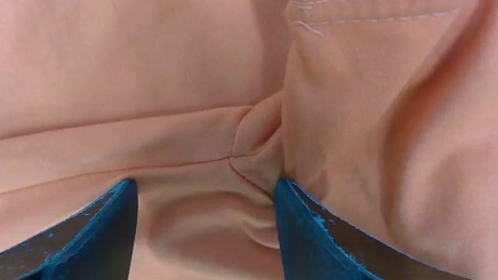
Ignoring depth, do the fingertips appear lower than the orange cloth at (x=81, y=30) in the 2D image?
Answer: Yes.
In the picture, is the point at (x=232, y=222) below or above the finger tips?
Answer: In the picture, the point at (x=232, y=222) is below the finger tips.
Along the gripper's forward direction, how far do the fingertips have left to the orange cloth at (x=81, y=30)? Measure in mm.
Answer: Around 41 mm forward.
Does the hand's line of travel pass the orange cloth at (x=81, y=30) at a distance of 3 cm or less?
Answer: no
